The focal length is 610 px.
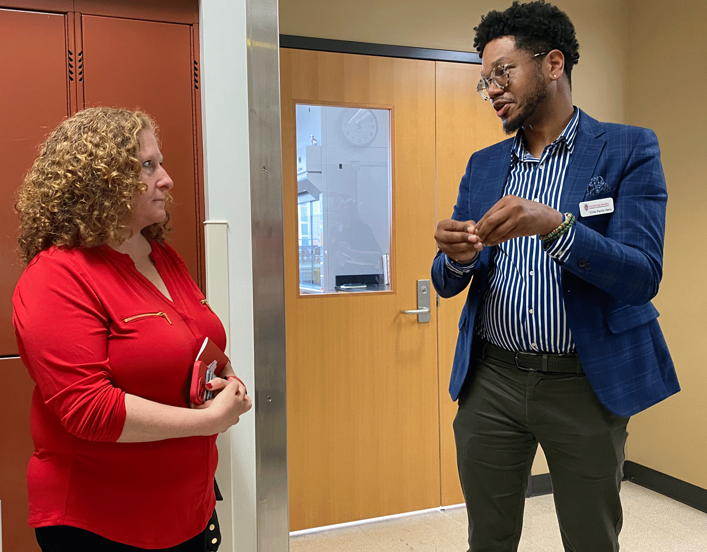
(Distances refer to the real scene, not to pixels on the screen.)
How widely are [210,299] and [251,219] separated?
0.97ft

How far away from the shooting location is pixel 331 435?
2.98m

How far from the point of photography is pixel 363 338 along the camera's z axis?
303cm

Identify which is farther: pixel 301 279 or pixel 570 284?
pixel 301 279

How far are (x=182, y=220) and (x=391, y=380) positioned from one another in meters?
1.52

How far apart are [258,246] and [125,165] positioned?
2.45 feet

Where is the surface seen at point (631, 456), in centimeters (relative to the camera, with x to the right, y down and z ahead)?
(163, 106, 355)

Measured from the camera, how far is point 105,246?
1339 mm

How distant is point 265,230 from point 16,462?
3.37 ft

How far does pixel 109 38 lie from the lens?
6.10 feet

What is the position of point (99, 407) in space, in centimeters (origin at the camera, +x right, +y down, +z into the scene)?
(-48, 25, 115)

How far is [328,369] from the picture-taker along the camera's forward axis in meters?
2.97

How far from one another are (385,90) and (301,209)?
2.39ft

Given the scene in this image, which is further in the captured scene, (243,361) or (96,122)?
(243,361)

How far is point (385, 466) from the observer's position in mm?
3072

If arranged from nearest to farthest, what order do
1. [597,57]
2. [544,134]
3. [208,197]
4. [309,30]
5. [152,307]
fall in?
[152,307]
[544,134]
[208,197]
[309,30]
[597,57]

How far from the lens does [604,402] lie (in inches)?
56.3

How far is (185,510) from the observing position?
4.39 ft

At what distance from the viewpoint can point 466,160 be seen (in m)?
3.18

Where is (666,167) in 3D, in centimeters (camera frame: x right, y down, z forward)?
(170, -59, 332)

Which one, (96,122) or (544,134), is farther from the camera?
(544,134)

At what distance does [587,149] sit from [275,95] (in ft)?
3.36

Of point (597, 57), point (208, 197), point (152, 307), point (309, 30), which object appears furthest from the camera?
point (597, 57)
